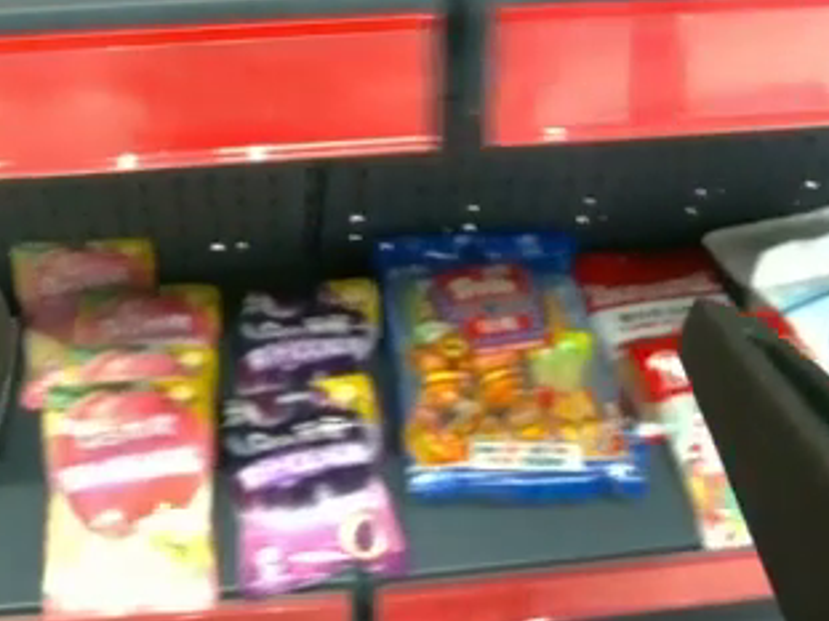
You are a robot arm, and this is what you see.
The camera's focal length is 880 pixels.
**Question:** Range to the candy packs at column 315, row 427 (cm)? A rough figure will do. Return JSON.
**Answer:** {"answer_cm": 63}

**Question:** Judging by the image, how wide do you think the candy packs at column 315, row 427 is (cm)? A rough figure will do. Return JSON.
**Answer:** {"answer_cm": 11}

